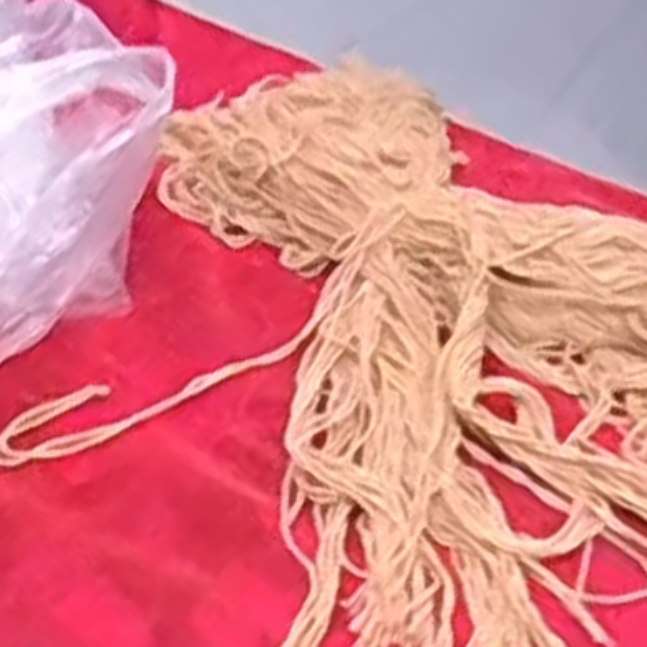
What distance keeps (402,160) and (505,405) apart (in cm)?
14.7

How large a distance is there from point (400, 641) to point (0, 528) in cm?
14.6

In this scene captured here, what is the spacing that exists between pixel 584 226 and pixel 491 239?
41mm

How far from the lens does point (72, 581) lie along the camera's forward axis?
0.450 meters

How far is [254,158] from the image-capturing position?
0.633m

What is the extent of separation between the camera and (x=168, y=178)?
0.651m

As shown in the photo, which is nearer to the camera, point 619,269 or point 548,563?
point 548,563

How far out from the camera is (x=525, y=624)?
0.437m

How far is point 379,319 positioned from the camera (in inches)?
22.06

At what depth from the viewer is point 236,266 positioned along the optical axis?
0.610 meters

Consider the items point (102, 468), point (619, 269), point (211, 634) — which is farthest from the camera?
point (619, 269)

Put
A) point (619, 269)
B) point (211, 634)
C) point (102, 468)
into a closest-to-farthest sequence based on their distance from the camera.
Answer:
point (211, 634) < point (102, 468) < point (619, 269)

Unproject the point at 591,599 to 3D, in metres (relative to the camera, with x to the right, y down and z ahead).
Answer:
(0.093, 0.096, 0.449)

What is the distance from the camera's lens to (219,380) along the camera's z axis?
0.543 metres

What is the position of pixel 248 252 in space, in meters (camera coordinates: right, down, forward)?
(-0.036, -0.034, 0.627)

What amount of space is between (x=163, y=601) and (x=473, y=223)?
0.221m

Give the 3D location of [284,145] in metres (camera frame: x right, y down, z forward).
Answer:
(-0.018, -0.084, 0.622)

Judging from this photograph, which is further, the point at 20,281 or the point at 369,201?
the point at 369,201

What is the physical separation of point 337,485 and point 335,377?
0.068m

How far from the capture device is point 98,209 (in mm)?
528

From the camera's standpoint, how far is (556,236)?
0.563 metres

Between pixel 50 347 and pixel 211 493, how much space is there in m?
0.106

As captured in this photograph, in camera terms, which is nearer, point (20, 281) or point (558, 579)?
point (558, 579)
